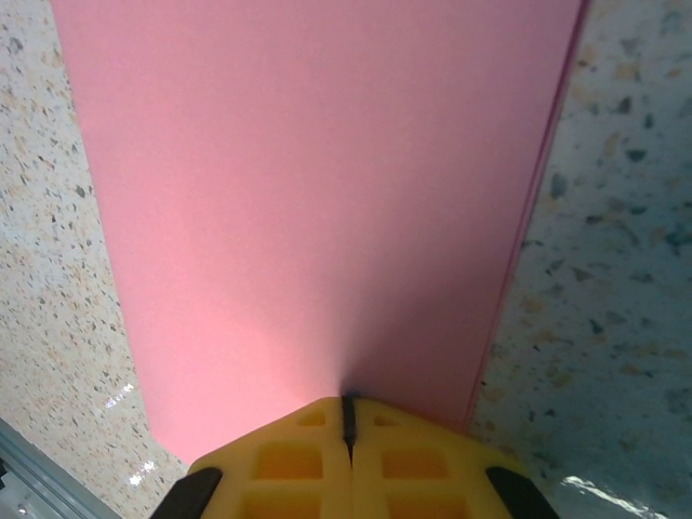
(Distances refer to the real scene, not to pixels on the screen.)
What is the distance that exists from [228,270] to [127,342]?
0.214 feet

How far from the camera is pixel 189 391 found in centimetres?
12.8

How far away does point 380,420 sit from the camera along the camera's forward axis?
0.080 m

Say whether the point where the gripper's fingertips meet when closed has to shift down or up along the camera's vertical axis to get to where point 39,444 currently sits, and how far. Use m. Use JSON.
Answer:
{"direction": "down", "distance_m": 0.074}

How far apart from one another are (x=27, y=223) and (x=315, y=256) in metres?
0.117

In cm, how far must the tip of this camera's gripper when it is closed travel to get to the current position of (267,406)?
2.7

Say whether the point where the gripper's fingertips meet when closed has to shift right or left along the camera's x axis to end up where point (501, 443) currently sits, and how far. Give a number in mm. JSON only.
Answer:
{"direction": "right", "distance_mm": 26}

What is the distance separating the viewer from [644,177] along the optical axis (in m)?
0.050

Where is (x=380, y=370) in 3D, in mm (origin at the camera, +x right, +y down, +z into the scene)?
(6, 21, 84)

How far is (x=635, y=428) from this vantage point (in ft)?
0.204

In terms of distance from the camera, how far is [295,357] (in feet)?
0.314

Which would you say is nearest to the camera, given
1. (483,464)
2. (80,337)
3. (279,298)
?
(483,464)

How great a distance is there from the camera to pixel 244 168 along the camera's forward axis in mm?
81

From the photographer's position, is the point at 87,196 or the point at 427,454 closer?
the point at 427,454

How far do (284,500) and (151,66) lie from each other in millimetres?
82

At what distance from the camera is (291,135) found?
7.3 centimetres

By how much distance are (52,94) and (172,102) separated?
0.144ft

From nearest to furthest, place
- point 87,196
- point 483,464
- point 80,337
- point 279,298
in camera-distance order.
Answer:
1. point 483,464
2. point 279,298
3. point 87,196
4. point 80,337

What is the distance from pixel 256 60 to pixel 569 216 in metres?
0.054

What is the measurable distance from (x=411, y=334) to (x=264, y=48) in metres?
0.055

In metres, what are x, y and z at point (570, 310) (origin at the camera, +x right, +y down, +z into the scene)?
(0.032, 0.007, 0.060)

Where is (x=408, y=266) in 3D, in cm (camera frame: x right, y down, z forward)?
(1.0, 0.0, 7.1)

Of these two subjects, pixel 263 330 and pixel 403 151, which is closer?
pixel 403 151

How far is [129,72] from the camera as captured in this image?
8.7 centimetres

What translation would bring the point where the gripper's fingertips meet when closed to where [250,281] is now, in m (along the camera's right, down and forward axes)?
(-0.023, -0.031, 0.000)

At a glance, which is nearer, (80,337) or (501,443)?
(501,443)

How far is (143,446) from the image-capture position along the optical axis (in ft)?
0.544
